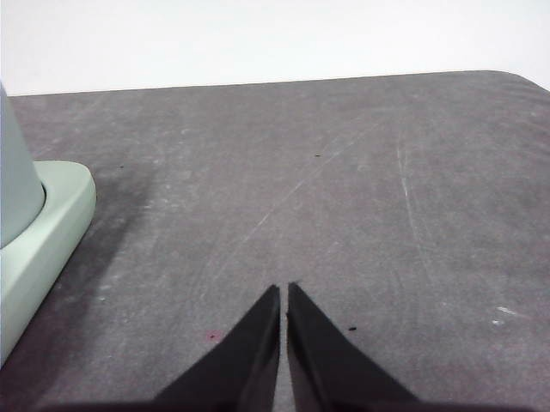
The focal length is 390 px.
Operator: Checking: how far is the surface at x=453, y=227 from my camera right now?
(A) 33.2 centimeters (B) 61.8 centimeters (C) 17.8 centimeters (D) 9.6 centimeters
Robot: A
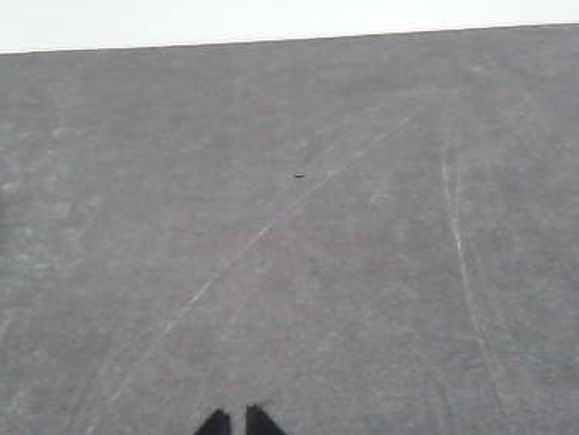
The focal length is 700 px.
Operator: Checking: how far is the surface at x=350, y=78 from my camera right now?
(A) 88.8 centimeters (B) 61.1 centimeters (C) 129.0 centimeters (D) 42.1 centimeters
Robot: B
